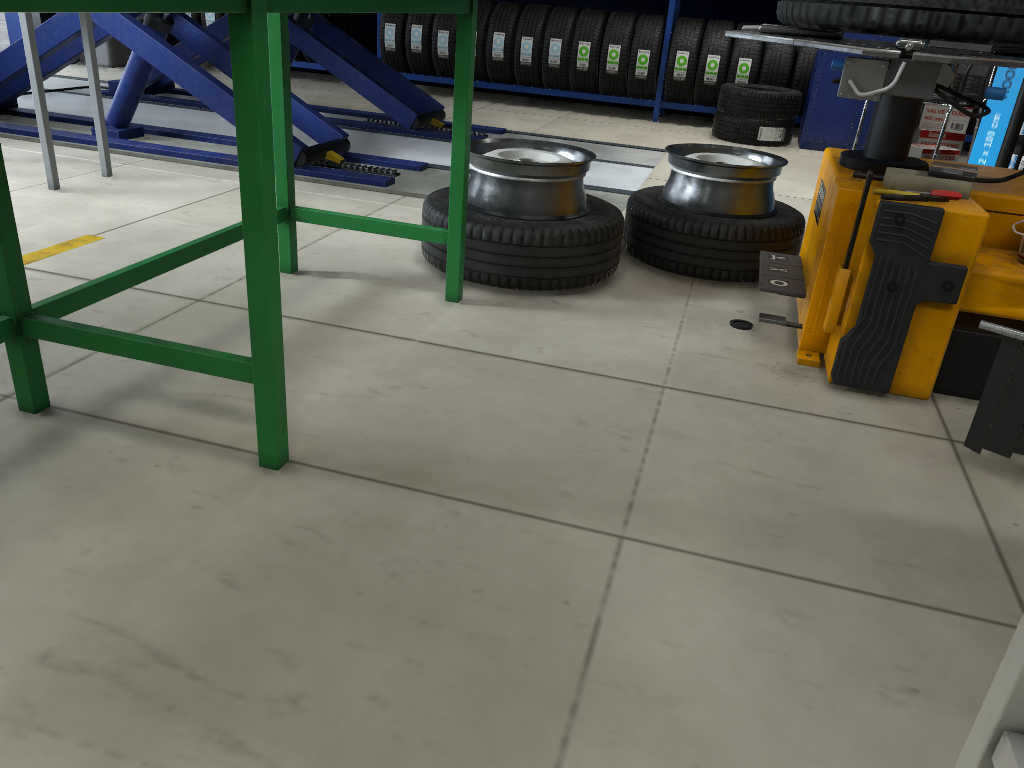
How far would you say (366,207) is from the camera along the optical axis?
3.178 m

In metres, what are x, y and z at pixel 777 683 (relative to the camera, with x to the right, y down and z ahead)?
(0.353, 0.398, 1.081)

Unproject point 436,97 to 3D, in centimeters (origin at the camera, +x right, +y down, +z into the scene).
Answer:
(-60.1, -228.0, 647.5)

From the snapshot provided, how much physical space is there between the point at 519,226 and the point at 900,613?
1.478 meters

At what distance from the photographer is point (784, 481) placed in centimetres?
155.1

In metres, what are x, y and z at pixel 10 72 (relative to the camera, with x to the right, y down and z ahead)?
(-2.403, -1.493, 3.898)

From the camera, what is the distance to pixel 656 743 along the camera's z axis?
38.53 inches

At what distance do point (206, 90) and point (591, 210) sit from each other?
2003 millimetres

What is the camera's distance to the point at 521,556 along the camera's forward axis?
128.4 centimetres

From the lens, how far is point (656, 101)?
606.4cm

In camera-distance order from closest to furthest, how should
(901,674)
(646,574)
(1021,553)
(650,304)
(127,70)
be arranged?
(901,674) → (646,574) → (1021,553) → (650,304) → (127,70)

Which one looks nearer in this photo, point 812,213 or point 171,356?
point 171,356

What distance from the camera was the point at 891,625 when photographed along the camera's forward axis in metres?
1.203

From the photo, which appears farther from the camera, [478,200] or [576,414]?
[478,200]

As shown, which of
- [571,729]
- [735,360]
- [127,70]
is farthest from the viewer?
[127,70]

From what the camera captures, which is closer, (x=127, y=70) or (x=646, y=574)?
(x=646, y=574)

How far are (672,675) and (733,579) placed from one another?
0.247 meters

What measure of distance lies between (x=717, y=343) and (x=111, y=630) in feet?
5.222

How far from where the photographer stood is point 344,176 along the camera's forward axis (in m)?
3.528

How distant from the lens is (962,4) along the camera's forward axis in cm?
168.5

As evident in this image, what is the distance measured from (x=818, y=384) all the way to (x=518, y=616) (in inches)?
45.06

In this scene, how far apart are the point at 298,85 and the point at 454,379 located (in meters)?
5.457

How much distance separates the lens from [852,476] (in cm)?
158.7
